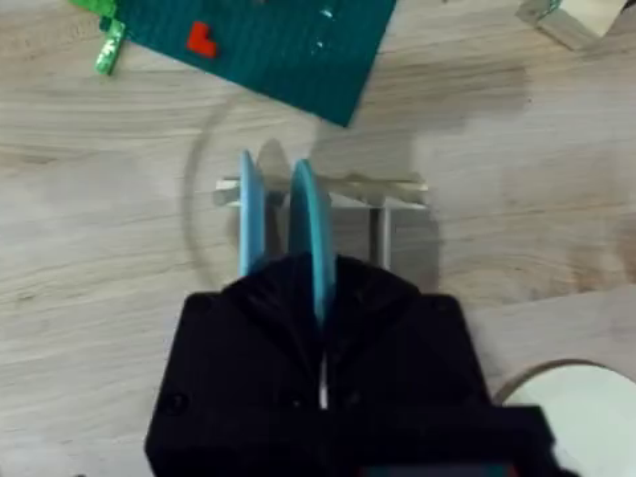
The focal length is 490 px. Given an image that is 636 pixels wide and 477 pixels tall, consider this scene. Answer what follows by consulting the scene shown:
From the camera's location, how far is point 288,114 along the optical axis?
0.977ft

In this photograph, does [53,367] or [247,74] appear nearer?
[247,74]

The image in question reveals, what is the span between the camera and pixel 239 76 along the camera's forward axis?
29.2cm

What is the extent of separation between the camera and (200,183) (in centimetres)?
30.2

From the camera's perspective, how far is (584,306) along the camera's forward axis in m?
0.313

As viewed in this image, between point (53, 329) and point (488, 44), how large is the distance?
326 millimetres

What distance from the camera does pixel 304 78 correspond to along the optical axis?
29.3 cm

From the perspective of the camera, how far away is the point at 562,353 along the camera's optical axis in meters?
0.316

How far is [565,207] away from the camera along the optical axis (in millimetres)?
305

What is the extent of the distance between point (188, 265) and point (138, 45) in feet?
0.453

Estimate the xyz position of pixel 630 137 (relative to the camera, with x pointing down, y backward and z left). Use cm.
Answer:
(-6.3, -30.1, -19.4)

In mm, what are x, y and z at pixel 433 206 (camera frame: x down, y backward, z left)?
(-20, -305, -73)

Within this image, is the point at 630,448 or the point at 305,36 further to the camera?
the point at 630,448

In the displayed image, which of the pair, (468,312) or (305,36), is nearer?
(305,36)

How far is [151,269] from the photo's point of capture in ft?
1.010

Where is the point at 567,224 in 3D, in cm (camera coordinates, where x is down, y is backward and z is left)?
(-0.9, -30.7, -15.8)

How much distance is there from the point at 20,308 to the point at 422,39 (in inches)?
11.95

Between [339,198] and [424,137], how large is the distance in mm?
67

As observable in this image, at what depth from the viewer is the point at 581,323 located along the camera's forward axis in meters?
0.314

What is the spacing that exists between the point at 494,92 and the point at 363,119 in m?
0.082

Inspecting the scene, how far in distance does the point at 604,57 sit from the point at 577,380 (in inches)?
7.99
